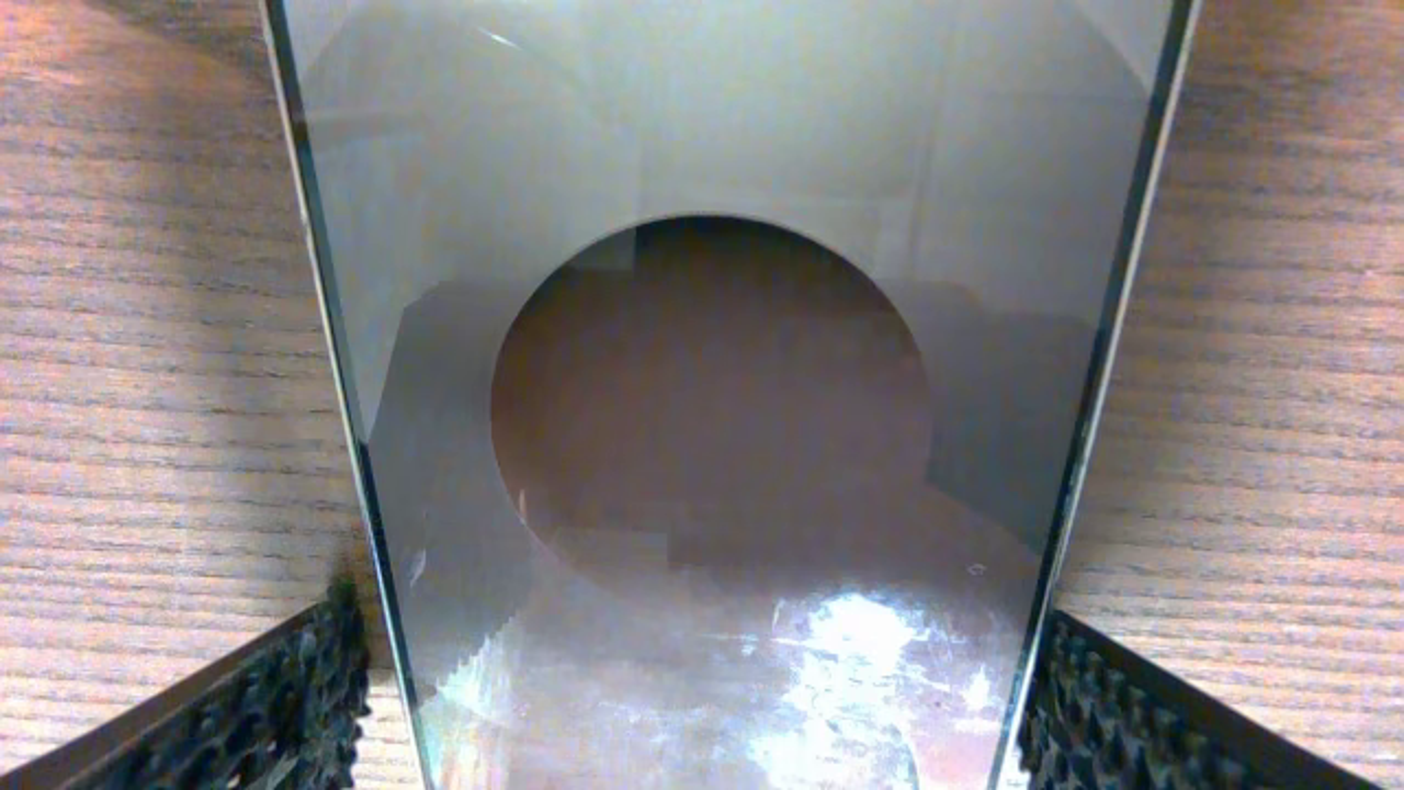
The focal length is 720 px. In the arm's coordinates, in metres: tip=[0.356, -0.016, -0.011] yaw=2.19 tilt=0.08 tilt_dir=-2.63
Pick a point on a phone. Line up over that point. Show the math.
Phone: at (725, 238)
Where the gripper would land: (700, 648)
Error right in the image ≈ 0.002 m
Error up in the image ≈ 0.055 m
Image right, in the arm's axes = (cos(yaw), sin(yaw)) = (cos(2.19), sin(2.19)) = (-0.580, 0.814)
Image up, in the arm's axes = (-sin(yaw), cos(yaw)) = (-0.814, -0.580)
Move = error right · image right + error up · image up = 0.002 · (-0.580, 0.814) + 0.055 · (-0.814, -0.580) = (-0.046, -0.030) m
Target = tip + move = (0.356, -0.016) + (-0.046, -0.030) = (0.310, -0.046) m
Distance to move = √((-0.046)² + (-0.030)²) = 0.055 m
Lined up already (within 0.02 m)? 0.055 ≥ 0.02, so no
